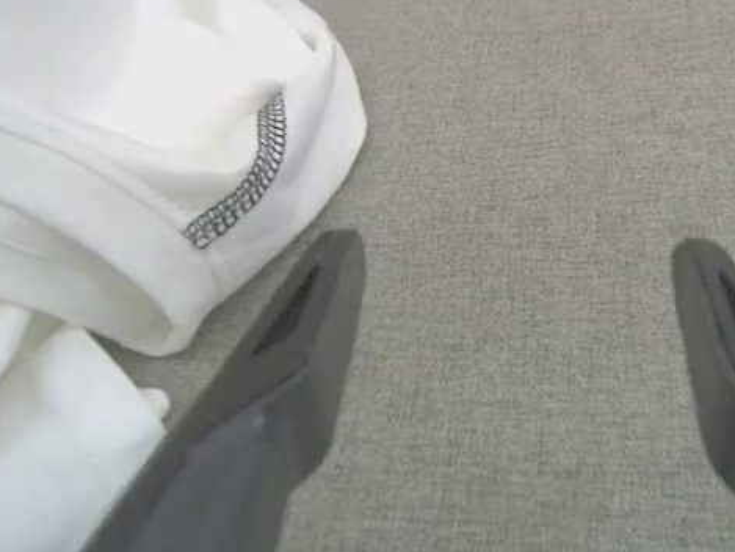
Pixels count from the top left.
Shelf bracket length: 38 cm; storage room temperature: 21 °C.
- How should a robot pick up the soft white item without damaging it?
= Pinch a fold gently and lift slowly
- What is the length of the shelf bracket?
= 38 cm
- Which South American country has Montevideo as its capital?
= Uruguay
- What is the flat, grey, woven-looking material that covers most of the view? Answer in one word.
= Fabric
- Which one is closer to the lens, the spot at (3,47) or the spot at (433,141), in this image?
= spot at (3,47)
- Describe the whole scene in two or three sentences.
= Two dark gripper fingers reach in over a flat grey textile surface. White cloth with a curved line of dark stitching lies bunched up on the left. The right side of the surface is empty apart from one of the fingers.
